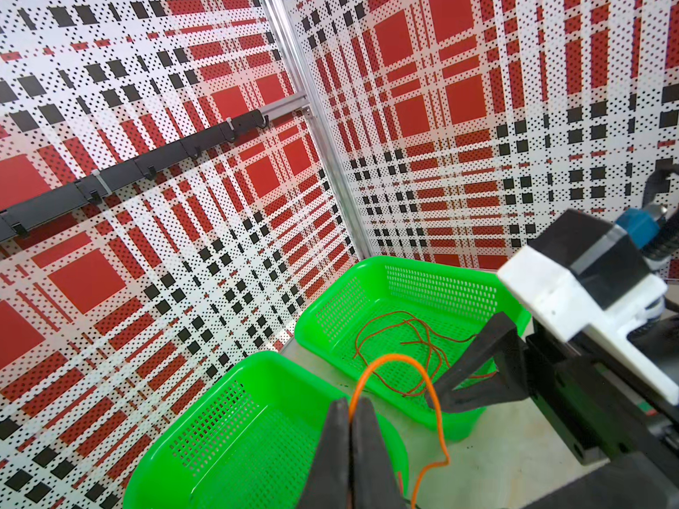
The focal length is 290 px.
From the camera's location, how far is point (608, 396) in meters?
0.15

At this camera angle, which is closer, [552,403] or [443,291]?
[552,403]

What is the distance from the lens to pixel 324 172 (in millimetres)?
823

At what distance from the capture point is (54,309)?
17.36 inches

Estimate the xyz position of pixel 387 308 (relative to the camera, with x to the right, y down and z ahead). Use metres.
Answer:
(0.110, 0.114, 0.666)

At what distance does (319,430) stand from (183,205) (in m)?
0.45

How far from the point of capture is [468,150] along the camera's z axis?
603 millimetres

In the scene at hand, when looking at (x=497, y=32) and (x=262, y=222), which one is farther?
(x=262, y=222)

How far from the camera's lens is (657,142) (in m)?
0.44

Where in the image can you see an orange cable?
(396, 358)

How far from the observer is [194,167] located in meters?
0.57

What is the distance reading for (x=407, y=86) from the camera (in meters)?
0.61

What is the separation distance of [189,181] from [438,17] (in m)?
0.53

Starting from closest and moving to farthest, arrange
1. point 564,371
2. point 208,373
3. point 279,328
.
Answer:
point 564,371 < point 208,373 < point 279,328

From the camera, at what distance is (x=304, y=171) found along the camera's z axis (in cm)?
77.2

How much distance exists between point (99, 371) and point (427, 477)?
51.9 cm

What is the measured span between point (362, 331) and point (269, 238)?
0.30m

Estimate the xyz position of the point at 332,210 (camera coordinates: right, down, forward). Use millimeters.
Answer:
(-18, -120, 855)
